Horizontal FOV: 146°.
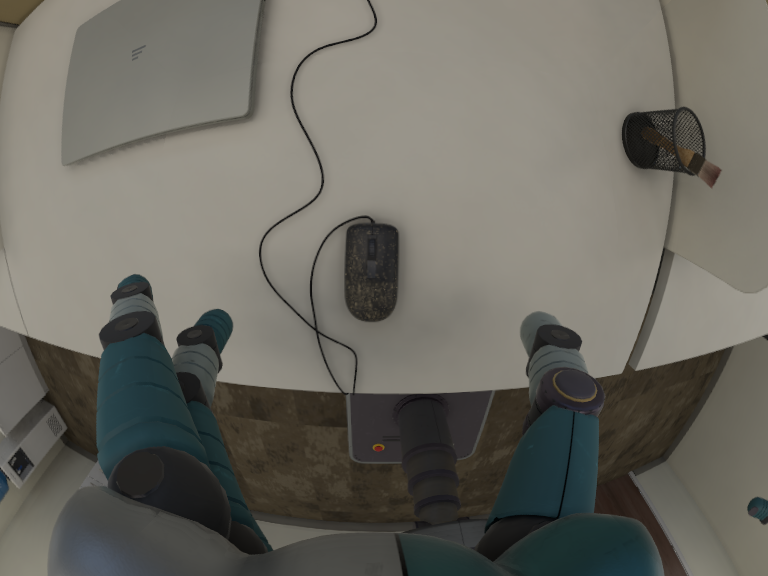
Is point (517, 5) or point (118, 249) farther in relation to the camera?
point (118, 249)

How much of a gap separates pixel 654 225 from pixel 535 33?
0.32 m

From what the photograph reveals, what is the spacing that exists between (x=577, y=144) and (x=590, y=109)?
0.06m

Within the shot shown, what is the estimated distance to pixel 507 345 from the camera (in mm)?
377

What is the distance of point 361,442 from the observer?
42.04 inches

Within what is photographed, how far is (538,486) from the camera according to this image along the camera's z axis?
0.236ft

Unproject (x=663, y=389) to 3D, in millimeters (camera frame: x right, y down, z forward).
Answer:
(2134, 775, 1492)

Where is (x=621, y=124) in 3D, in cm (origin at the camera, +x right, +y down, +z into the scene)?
(31.3, -21.6, 26.7)

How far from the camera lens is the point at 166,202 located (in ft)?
0.96

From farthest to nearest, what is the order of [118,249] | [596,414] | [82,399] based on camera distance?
[82,399], [118,249], [596,414]

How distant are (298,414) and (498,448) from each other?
1.17m

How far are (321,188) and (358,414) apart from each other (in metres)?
0.91

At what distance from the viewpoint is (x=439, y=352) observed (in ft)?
1.23

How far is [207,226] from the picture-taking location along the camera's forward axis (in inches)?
12.15

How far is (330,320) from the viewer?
0.36m

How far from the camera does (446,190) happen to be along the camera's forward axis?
30.4 cm

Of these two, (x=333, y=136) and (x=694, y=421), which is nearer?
(x=333, y=136)

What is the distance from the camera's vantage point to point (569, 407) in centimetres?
10.4

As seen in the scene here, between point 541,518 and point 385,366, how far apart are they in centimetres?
32.6

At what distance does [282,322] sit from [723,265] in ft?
1.98

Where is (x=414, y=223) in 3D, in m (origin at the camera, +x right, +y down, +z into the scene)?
(0.033, -0.069, 0.316)

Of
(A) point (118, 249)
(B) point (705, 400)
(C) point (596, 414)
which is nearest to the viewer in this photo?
(C) point (596, 414)
